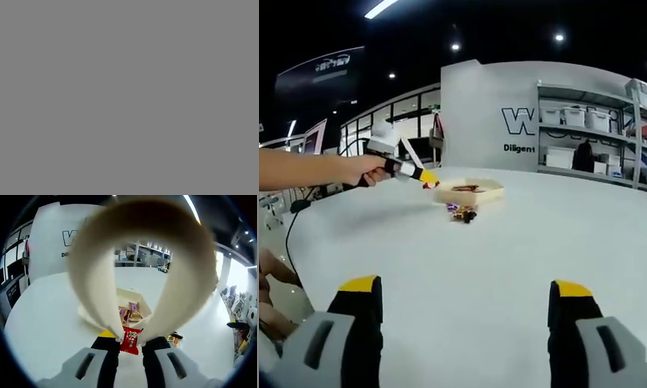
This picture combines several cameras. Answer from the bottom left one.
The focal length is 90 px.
the container at pixel (145, 309) observed depth: 23 cm.
point (132, 322) depth (from camera): 20 cm.
deeper object, point (125, 353) vs point (134, 335): Point (125, 353).
point (163, 341) camera distance: 7 cm.
point (71, 329) depth from viewpoint: 16 cm.
